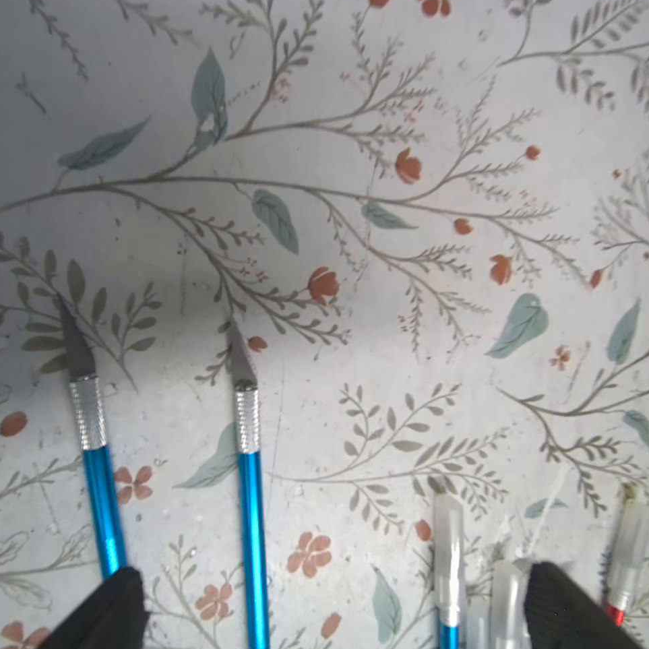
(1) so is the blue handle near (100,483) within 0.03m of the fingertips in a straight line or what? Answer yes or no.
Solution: no
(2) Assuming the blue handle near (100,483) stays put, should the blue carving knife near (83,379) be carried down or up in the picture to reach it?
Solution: down
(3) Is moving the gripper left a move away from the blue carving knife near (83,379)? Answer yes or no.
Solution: no
